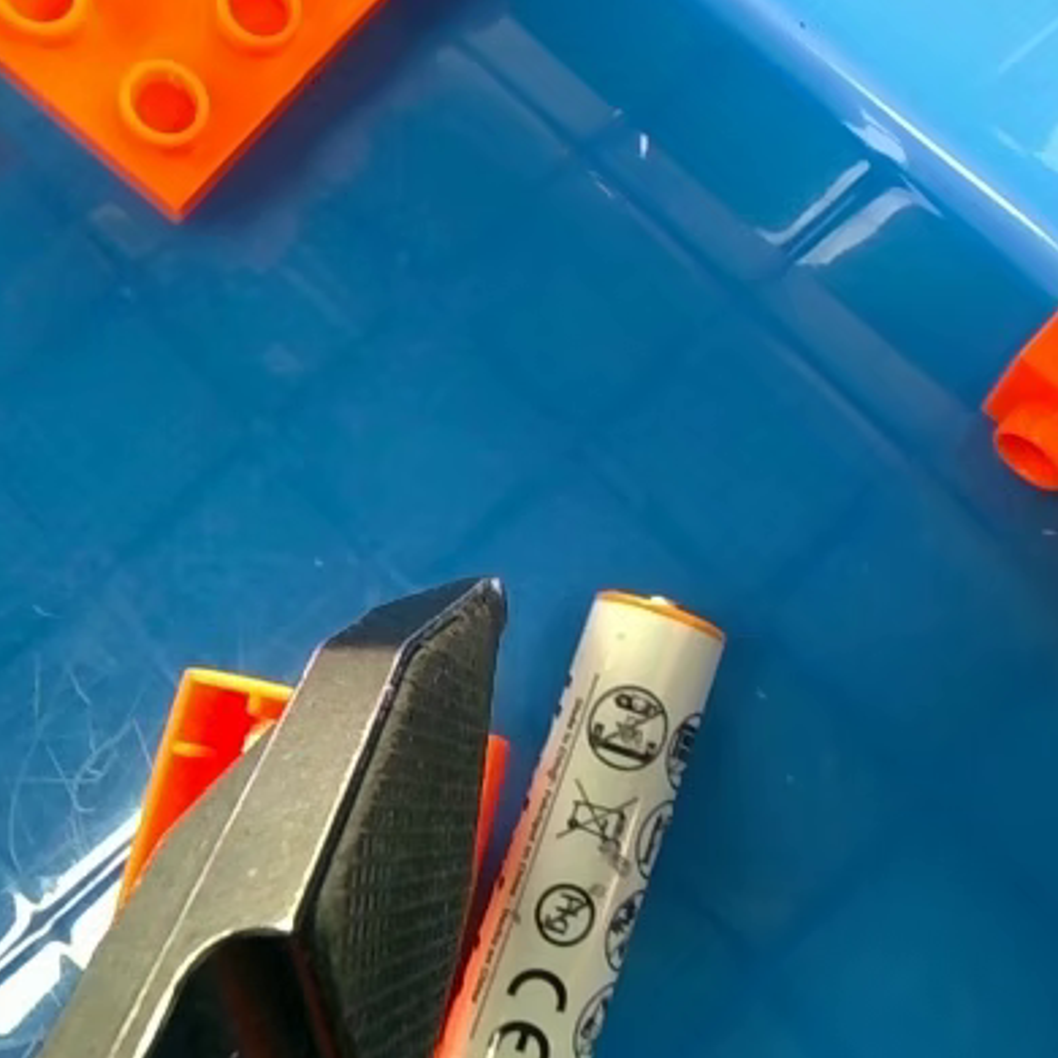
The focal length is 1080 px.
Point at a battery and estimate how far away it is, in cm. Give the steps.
Location: (584, 847)
Edges: (513, 835), (647, 880)
Apparent span = √((647 − 513)² + (880 − 835)²) = 141 px
True span ≈ 1.4 cm
Depth = focal length × true span ÷ apparent span = 1080 × 1.4 ÷ 141 = 10.7 cm
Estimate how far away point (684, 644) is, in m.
0.106
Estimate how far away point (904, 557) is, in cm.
11.8
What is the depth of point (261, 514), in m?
0.122
